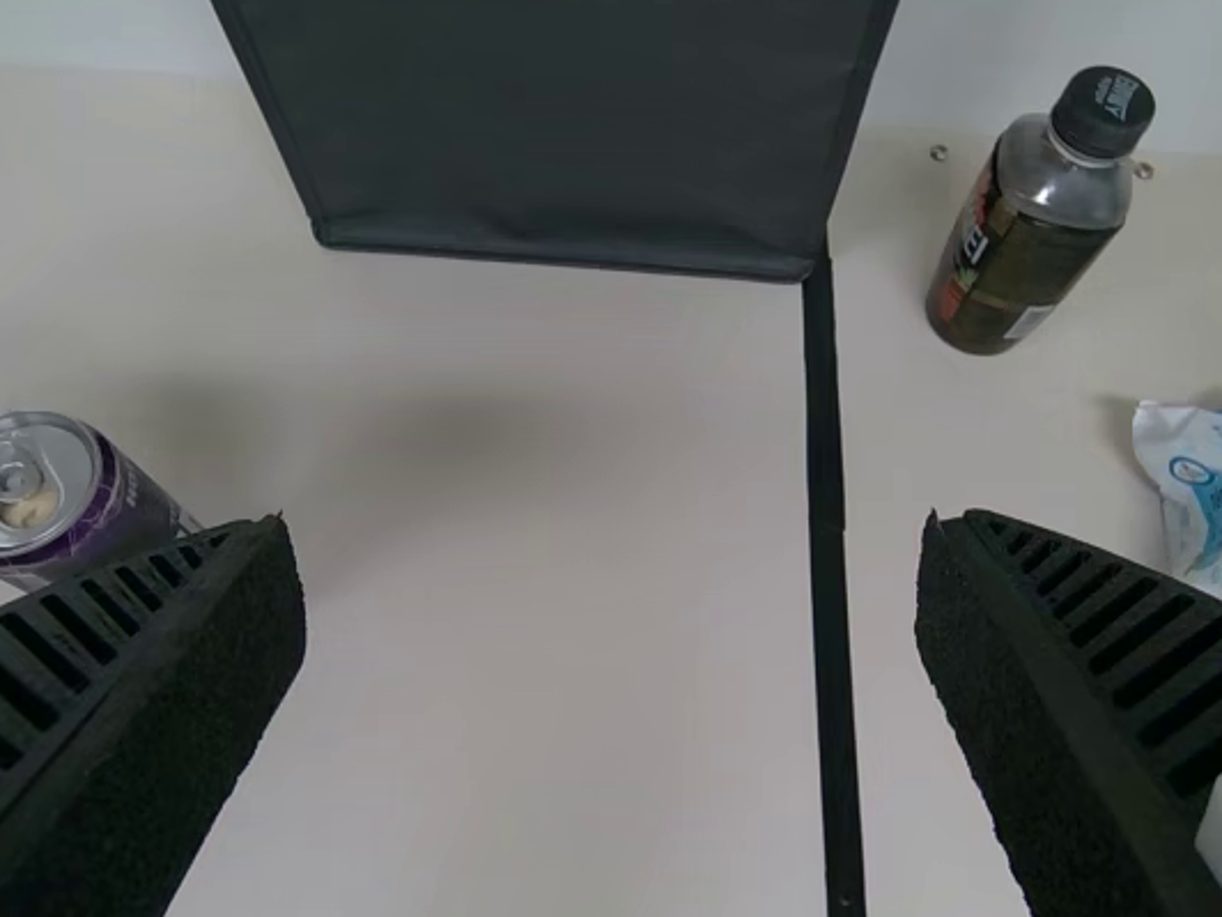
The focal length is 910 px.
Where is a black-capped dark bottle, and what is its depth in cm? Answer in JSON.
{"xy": [1048, 205], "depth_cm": 41.8}
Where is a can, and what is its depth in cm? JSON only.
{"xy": [47, 504], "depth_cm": 29.6}
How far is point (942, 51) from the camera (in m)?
0.555
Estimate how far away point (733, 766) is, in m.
0.419
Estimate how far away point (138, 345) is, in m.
0.490
